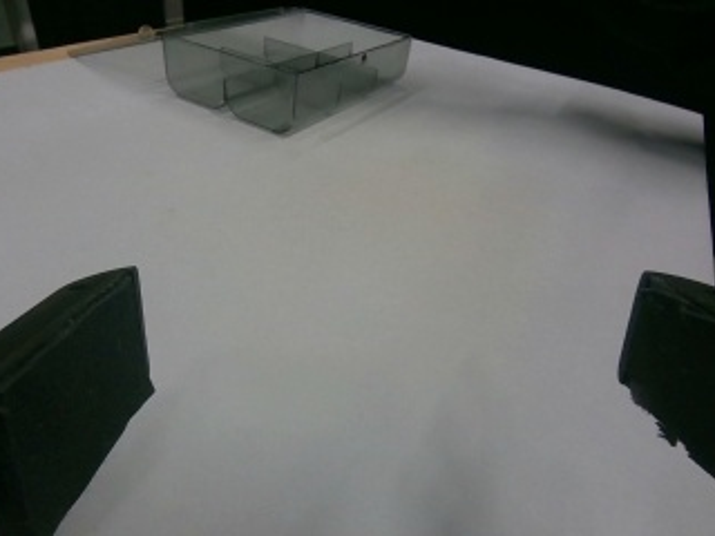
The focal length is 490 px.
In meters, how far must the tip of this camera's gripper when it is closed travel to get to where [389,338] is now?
0.09

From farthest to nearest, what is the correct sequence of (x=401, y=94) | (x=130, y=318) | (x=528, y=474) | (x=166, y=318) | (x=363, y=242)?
(x=401, y=94) → (x=363, y=242) → (x=166, y=318) → (x=528, y=474) → (x=130, y=318)

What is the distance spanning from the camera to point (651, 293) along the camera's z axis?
0.08m

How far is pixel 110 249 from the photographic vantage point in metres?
0.22

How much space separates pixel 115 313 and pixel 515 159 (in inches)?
13.29

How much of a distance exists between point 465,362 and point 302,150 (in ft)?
0.64

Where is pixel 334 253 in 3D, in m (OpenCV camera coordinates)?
(-0.012, -0.007, 0.242)

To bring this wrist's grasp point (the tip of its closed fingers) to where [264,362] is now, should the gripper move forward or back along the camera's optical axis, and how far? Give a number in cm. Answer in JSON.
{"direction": "forward", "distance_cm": 6.8}

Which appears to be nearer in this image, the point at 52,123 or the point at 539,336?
the point at 539,336

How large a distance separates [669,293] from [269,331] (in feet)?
0.48

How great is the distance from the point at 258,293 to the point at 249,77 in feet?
0.62

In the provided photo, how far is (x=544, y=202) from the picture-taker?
0.32m

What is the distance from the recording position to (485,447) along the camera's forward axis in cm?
16.7

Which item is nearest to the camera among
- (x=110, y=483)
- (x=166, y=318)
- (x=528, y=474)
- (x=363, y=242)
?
(x=110, y=483)

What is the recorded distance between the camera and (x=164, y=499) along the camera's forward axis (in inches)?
5.40

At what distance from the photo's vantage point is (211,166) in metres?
0.30

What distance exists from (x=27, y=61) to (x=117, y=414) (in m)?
0.45

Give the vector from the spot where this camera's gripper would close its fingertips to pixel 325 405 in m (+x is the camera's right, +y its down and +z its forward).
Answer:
(-0.016, 0.041, 0.057)

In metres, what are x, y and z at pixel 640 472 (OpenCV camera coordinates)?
(0.096, 0.070, 0.168)

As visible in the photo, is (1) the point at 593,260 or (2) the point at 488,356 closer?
(2) the point at 488,356

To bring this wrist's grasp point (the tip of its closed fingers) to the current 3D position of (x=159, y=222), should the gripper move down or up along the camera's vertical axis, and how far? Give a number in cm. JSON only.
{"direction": "up", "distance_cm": 3.1}

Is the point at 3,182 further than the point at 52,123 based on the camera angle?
No

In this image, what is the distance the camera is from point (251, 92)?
1.105ft

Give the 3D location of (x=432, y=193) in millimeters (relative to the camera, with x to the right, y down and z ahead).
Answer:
(46, -47, 306)

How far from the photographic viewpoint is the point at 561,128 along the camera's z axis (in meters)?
0.43

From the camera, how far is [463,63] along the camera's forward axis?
0.56 metres

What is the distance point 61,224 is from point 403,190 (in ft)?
0.62
